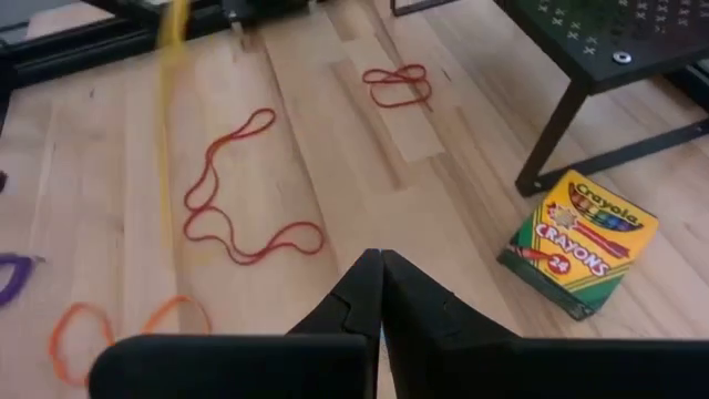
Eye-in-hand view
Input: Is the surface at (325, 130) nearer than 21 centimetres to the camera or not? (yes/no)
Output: no
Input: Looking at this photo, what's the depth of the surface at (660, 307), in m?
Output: 0.262 metres
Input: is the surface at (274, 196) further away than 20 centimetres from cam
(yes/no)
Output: yes
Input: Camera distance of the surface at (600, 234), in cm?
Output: 26.7 centimetres
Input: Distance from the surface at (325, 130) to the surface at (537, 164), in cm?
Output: 20.6 centimetres
